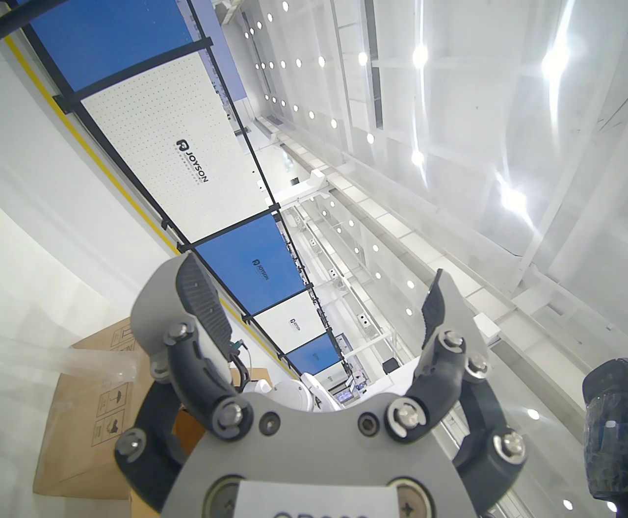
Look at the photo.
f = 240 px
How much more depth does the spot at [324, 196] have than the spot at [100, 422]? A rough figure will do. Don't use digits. eight hundred seventy-two centimetres
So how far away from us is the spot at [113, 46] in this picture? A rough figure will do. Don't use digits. one hundred thirty-nine centimetres
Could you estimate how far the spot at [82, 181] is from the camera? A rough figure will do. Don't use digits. one hundred forty-seven centimetres
